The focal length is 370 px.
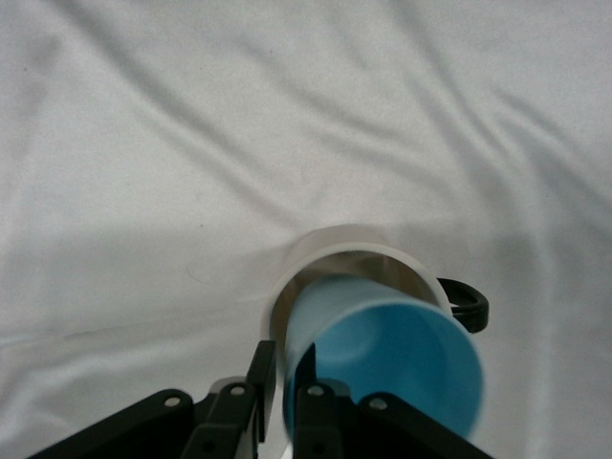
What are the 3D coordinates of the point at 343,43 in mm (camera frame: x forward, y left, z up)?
(239, -23, 124)

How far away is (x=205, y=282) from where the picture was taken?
26.6cm

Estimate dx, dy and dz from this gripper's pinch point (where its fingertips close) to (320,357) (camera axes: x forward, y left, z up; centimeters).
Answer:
(3.9, -1.7, -0.5)

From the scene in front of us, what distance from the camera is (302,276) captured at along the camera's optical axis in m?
0.263

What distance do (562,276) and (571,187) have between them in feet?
0.207

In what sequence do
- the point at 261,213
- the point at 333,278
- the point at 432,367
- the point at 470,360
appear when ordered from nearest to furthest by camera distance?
the point at 470,360 → the point at 432,367 → the point at 333,278 → the point at 261,213

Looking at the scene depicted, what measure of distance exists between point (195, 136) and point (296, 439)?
8.31 inches

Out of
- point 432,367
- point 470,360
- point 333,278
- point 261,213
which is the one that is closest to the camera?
point 470,360

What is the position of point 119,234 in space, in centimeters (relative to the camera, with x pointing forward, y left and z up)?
(26.1, 13.4, -0.1)

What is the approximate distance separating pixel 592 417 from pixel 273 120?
12.71 inches

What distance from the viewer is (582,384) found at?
0.276 meters

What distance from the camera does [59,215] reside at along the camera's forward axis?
259 millimetres

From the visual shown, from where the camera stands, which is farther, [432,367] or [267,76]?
[267,76]

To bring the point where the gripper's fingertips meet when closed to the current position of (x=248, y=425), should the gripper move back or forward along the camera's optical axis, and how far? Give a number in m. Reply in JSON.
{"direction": "back", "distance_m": 0.062}

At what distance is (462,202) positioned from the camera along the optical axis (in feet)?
0.837

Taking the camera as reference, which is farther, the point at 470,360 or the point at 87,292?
the point at 87,292

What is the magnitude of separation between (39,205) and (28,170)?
2.4cm

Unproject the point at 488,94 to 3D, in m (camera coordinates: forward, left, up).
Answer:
(0.243, -0.119, 0.092)

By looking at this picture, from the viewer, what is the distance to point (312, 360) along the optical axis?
144 millimetres

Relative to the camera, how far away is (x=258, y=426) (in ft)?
0.409

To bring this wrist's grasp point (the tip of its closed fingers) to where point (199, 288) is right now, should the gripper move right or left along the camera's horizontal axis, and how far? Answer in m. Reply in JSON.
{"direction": "left", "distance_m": 0.069}

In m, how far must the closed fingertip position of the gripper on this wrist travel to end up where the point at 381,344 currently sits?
0.061

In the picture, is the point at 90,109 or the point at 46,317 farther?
the point at 46,317

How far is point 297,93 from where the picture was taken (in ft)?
0.803

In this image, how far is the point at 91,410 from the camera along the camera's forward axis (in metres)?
0.283

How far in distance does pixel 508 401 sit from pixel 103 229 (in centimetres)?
32.4

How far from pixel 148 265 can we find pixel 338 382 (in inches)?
7.40
